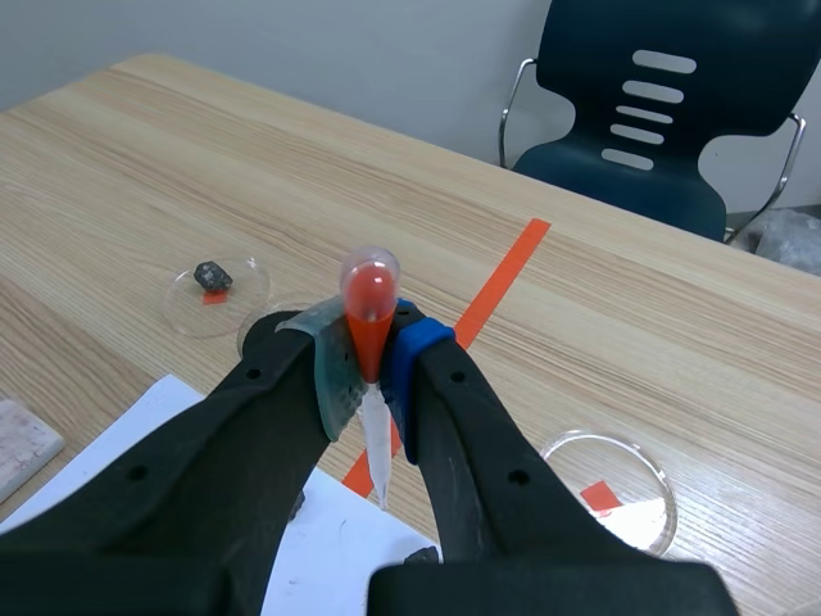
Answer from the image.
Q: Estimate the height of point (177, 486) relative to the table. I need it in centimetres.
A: about 26.7 centimeters
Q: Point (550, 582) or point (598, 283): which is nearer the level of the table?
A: point (598, 283)
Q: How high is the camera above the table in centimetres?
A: about 32.9 centimeters
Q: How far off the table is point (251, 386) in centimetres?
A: about 25.8 centimeters
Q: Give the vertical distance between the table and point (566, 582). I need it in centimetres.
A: about 28.1 centimeters
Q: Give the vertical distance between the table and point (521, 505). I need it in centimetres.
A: about 26.7 centimeters
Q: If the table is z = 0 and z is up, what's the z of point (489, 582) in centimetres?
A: about 28.1 centimeters
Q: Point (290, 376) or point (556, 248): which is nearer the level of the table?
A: point (556, 248)
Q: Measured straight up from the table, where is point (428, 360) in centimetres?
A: about 25.2 centimeters
